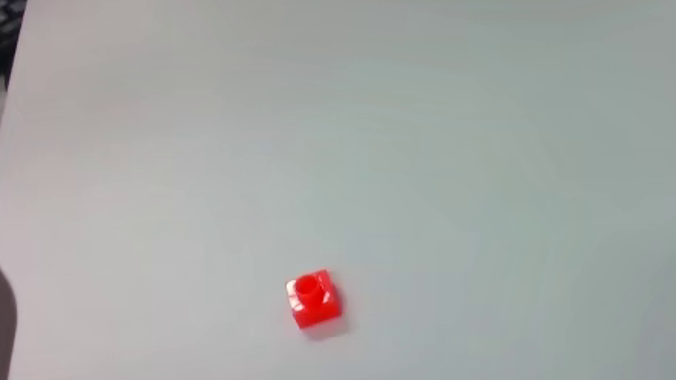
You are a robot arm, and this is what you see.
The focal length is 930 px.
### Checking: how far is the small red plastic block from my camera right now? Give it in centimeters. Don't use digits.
Thirty-two centimetres.

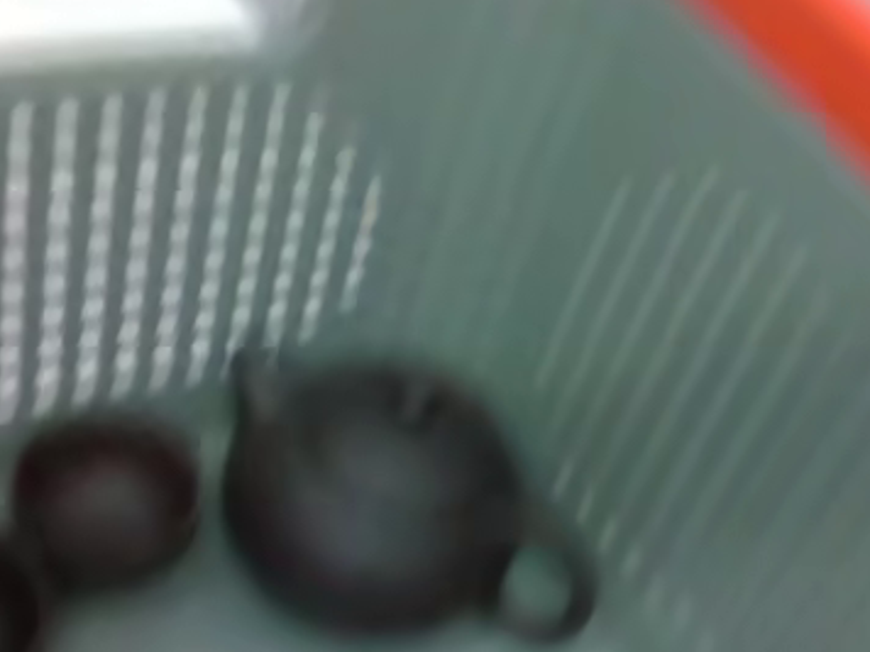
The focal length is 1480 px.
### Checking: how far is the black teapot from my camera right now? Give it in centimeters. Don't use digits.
Thirty-eight centimetres.

